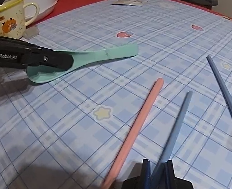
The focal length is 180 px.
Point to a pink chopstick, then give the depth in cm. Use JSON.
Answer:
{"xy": [137, 126], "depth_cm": 15.0}

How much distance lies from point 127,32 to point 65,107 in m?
0.186

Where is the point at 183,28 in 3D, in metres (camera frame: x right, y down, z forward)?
(0.127, -0.136, 0.325)

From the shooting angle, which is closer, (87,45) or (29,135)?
(29,135)

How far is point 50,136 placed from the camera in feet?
0.504

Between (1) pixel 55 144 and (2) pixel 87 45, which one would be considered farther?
(2) pixel 87 45

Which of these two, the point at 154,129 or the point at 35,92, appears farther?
the point at 35,92

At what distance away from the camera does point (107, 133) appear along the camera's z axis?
15.2cm

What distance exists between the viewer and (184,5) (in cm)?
48.3

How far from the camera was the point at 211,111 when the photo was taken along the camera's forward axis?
162mm

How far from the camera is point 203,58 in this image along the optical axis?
0.238m

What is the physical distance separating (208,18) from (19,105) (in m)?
0.458

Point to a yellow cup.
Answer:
[10, 22]

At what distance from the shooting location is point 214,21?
1.252ft

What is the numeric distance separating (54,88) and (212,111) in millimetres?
175

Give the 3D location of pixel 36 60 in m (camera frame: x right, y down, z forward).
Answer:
(-0.082, -0.036, 0.170)

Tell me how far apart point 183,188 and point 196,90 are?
135 mm

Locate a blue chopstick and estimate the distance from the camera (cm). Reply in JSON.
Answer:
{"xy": [178, 123], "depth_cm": 15.4}

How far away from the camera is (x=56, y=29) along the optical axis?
0.348 metres

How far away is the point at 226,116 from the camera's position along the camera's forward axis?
0.511 feet
